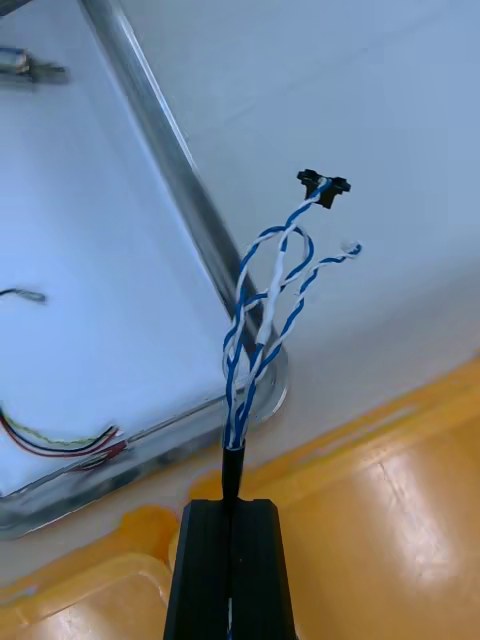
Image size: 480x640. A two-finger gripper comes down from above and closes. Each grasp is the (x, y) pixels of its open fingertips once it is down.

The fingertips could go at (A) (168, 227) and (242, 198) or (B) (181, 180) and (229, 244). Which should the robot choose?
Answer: A

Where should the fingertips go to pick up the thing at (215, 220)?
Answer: [[186, 240], [239, 219]]

